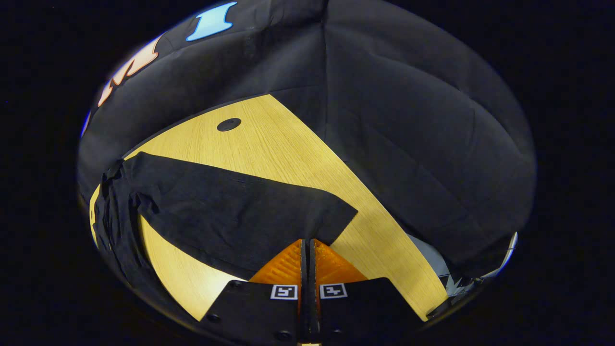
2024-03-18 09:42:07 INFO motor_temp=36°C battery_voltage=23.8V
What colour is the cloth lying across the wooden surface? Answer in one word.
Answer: Black
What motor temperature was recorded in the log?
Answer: 36°C
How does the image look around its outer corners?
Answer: The corners are completely dark, outside the rounded view of a wide-angle lens.
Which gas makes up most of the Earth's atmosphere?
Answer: Nitrogen
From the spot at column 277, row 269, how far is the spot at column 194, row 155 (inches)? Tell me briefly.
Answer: Roughly 9.7 inches.
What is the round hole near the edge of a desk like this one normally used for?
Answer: Passing cables through
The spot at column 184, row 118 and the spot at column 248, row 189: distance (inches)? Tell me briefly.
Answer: roughly 20.7 inches
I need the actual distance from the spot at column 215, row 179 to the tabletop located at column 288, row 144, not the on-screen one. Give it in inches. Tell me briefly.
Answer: roughly 4.7 inches
